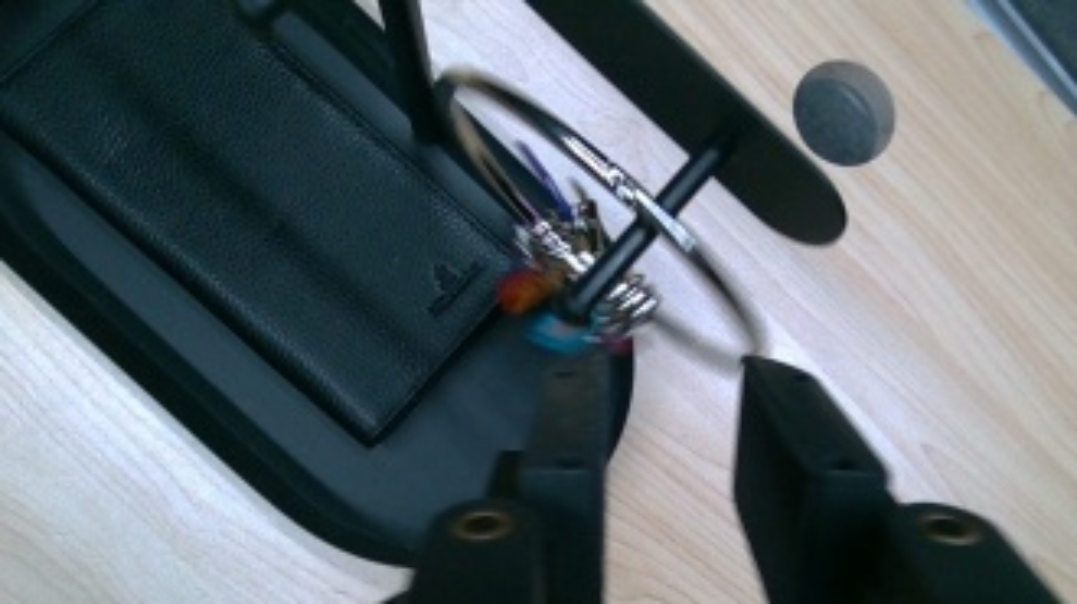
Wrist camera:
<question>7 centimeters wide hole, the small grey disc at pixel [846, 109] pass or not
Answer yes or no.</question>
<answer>Yes</answer>
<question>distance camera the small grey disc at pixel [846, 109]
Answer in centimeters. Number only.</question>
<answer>32.4</answer>
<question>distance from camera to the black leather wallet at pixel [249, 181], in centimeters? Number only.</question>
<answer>28.3</answer>
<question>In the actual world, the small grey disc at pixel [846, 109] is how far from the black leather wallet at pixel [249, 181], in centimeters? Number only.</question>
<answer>26.0</answer>
